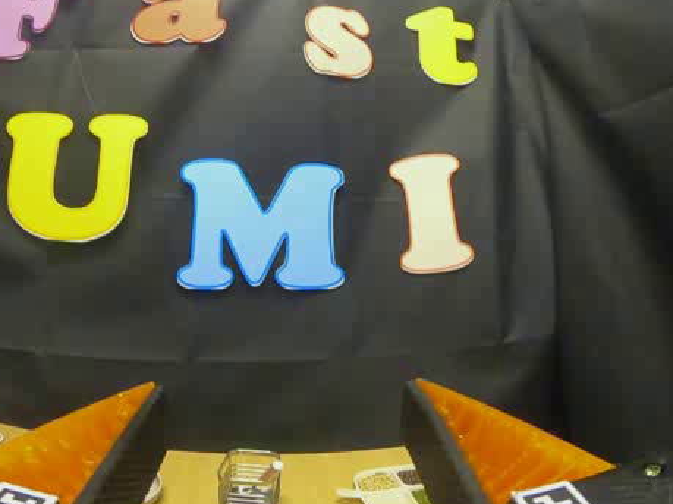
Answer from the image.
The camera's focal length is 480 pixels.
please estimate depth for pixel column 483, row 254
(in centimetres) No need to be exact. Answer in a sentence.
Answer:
It's roughly 97 cm from the lens.
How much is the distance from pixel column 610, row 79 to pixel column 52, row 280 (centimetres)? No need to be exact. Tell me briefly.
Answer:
Straight line: 122 cm.
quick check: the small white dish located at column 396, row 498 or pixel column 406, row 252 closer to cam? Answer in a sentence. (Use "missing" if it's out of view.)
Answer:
The closer one is the small white dish located at column 396, row 498.
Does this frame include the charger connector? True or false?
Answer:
False.
